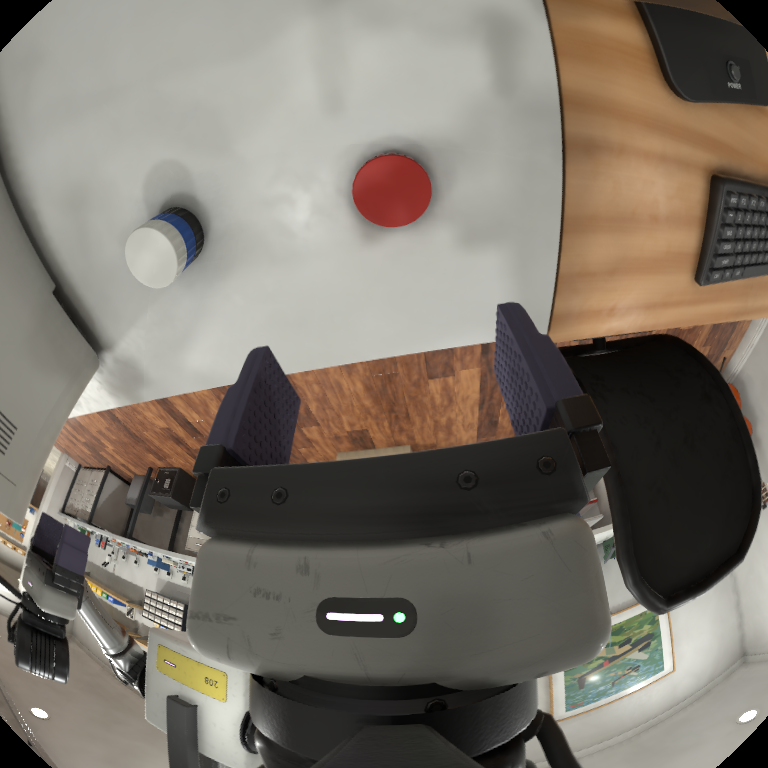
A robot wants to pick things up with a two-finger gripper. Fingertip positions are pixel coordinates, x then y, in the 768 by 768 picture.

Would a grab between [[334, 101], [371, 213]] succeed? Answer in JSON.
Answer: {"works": false, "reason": "finger_hits_object"}

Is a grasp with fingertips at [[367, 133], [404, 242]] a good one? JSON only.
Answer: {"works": true}

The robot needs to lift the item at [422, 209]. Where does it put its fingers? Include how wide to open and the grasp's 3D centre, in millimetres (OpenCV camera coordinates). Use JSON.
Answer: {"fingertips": [[338, 197], [445, 183]], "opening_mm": 76, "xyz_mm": [6, -136, 184]}

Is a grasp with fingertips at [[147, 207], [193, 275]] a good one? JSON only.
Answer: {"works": true}

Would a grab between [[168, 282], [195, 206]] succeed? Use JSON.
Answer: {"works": true}

